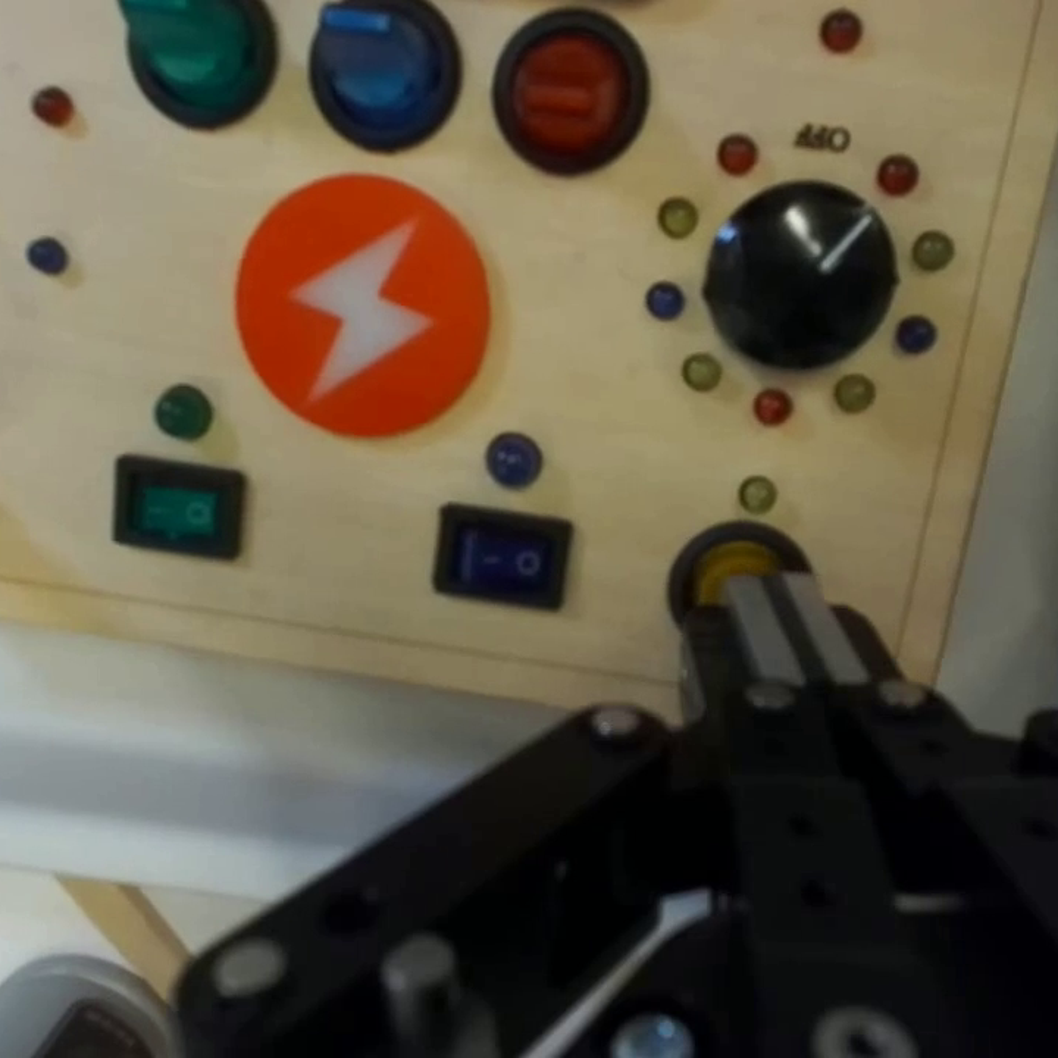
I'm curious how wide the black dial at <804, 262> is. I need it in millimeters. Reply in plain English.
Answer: The estimated width of the black dial at <804, 262> is 26 mm.
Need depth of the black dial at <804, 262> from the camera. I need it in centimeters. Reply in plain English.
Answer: The camera sees the black dial at <804, 262> at a depth of 15 cm.
